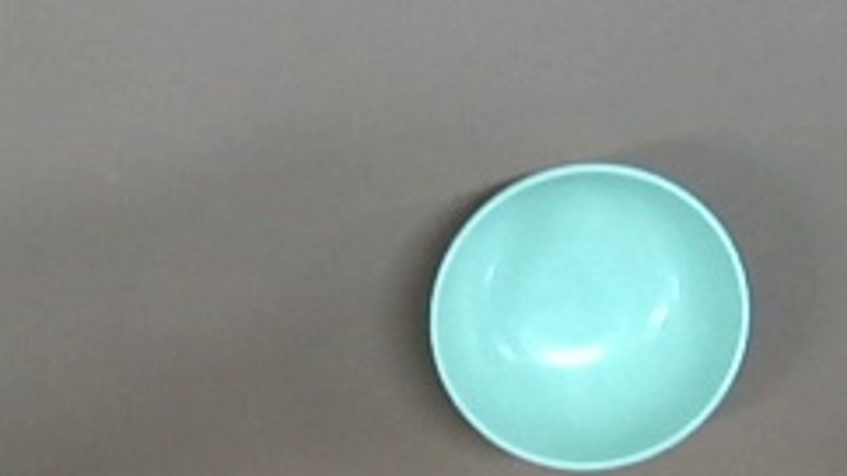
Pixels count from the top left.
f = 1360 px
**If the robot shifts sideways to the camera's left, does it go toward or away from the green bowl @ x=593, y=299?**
away from

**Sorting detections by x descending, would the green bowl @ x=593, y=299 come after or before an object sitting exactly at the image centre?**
before

